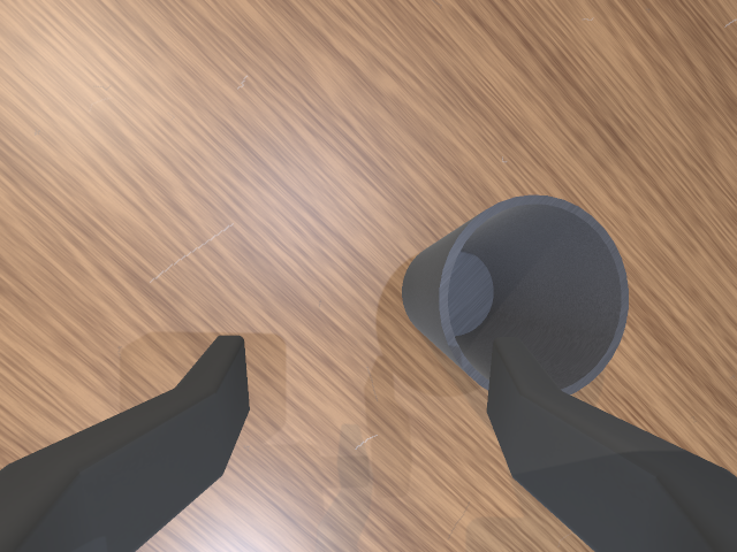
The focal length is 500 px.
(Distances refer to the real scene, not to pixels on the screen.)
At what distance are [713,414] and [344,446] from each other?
20.5 cm

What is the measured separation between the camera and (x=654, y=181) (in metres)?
0.268

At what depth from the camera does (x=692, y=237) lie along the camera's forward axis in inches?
10.76

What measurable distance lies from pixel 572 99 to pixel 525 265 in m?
0.103

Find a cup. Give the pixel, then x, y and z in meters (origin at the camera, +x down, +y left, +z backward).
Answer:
(523, 290), at (0.006, -0.069, -0.223)

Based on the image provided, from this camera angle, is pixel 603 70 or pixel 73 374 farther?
pixel 603 70

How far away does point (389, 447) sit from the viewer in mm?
238

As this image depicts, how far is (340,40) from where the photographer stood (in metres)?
0.233

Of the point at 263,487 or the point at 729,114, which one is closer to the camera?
the point at 263,487

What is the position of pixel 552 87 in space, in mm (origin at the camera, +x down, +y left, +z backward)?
(-96, -94, -256)

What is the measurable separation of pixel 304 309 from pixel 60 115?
0.428 feet

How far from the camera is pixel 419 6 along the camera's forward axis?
24.1 centimetres

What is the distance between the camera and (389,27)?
0.782 feet

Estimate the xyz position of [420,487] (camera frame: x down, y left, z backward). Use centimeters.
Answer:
(10.1, -2.5, -24.1)

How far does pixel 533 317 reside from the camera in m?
0.213

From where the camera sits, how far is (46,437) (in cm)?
20.8

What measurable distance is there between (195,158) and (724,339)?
11.49 inches
